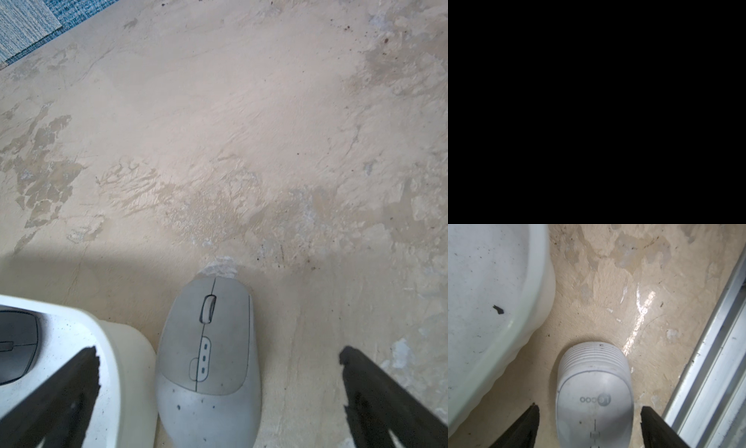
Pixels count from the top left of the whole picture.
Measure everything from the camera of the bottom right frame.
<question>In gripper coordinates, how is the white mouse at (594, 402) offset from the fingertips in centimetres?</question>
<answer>right by 0.1 cm, up by 1.8 cm and back by 0.7 cm</answer>
